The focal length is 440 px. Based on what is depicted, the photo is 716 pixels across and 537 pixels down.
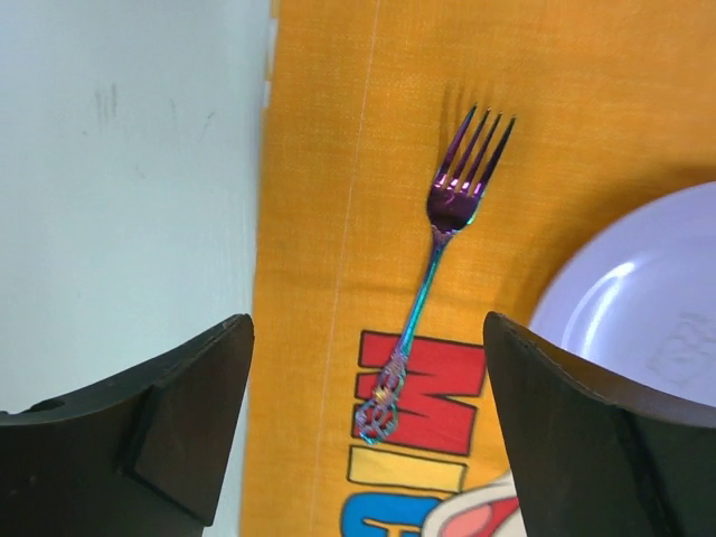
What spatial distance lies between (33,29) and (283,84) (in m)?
0.13

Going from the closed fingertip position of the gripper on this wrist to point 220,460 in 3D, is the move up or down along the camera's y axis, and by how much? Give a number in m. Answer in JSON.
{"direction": "down", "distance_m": 0.033}

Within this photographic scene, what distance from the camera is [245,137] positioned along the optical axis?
8.86 inches

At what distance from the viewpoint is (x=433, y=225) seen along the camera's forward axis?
0.23 m

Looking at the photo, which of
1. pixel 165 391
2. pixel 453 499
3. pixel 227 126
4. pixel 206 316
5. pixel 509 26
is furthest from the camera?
pixel 453 499

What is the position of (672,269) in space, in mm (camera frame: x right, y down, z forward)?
(159, 0, 223)

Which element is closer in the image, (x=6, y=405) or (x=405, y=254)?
(x=405, y=254)

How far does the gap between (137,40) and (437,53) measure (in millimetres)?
149

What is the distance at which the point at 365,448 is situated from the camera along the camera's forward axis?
27.3 cm

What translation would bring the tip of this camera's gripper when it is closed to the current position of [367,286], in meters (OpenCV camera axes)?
(0.001, -0.009, 0.093)

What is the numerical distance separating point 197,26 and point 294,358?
0.18 metres

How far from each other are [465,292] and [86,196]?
8.53 inches

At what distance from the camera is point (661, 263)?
0.728 feet

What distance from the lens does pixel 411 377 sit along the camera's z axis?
0.26m

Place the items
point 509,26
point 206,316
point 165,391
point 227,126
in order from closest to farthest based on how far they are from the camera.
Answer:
point 165,391 → point 509,26 → point 227,126 → point 206,316

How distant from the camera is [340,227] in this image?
9.20 inches

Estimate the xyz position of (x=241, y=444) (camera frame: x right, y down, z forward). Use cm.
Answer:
(-7.9, 11.3, 27.9)

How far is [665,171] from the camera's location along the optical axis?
0.703 ft

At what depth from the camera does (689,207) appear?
202 mm

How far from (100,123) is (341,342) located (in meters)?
0.18

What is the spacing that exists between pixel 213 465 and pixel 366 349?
146 millimetres

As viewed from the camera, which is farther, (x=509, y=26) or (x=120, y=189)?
(x=120, y=189)

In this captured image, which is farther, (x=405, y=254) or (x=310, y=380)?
(x=310, y=380)

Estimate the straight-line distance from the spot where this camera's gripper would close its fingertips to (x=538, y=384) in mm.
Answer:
63

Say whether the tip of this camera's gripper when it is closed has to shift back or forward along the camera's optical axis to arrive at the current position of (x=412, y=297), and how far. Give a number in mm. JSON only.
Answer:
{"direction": "forward", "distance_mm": 93}

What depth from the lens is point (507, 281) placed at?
0.774 feet

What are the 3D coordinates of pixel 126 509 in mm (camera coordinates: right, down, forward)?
(-41, 42, 75)
